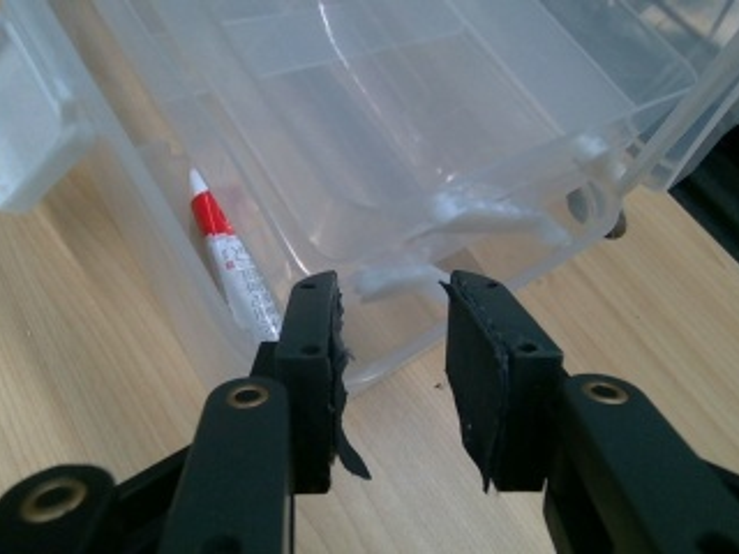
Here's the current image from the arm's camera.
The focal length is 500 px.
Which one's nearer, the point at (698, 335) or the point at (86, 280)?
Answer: the point at (86, 280)
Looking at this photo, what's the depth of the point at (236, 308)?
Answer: 23.4 centimetres
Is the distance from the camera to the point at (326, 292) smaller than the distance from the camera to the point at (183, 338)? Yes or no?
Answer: yes
